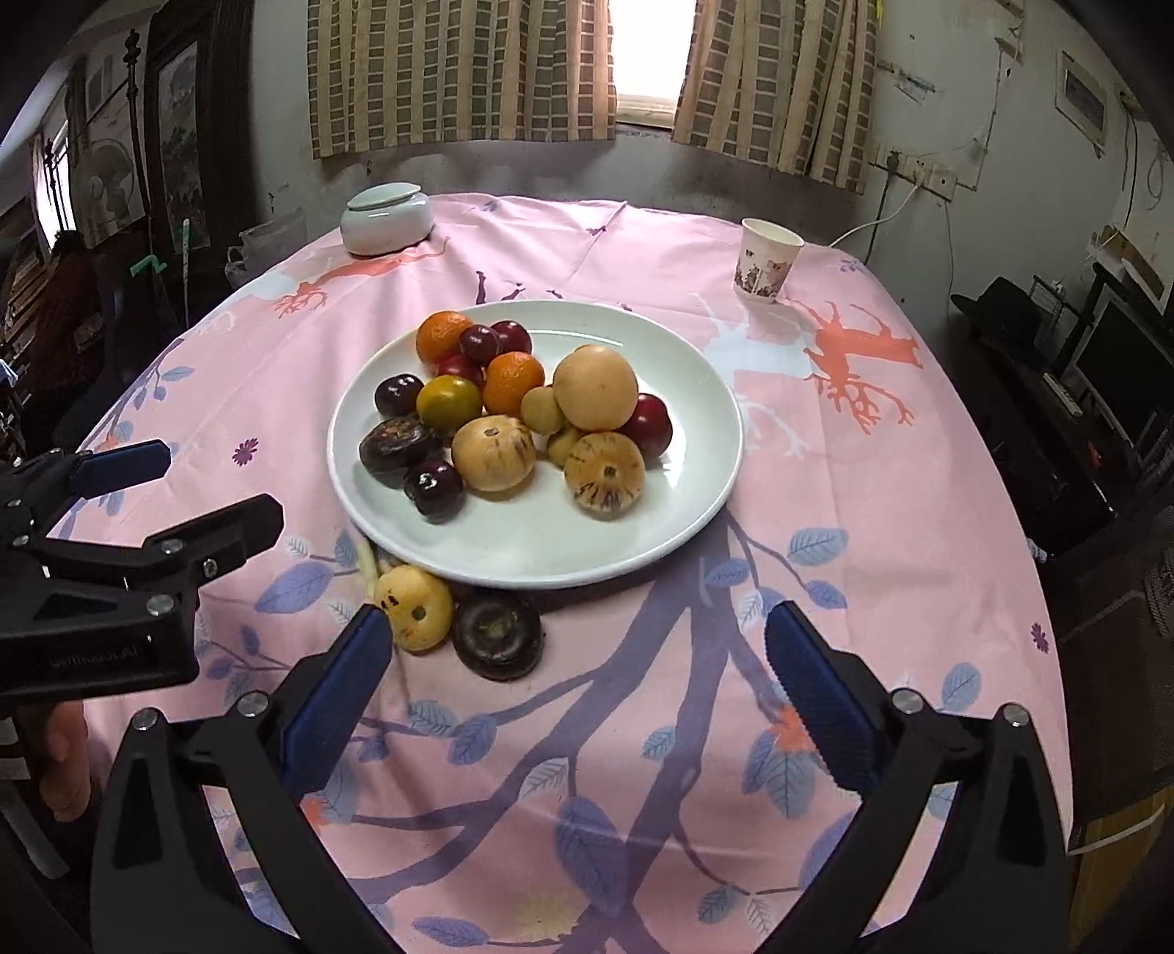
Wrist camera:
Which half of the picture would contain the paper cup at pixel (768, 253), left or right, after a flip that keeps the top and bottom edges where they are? left
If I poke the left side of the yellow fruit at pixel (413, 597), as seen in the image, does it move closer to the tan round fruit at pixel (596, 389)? yes
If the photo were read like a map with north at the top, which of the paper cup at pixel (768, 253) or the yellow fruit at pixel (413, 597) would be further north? the paper cup
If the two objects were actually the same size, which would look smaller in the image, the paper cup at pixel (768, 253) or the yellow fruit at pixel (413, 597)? the paper cup
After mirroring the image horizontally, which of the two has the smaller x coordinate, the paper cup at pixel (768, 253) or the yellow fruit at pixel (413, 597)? the paper cup
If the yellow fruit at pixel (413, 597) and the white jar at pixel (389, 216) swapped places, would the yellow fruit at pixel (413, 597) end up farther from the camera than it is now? yes
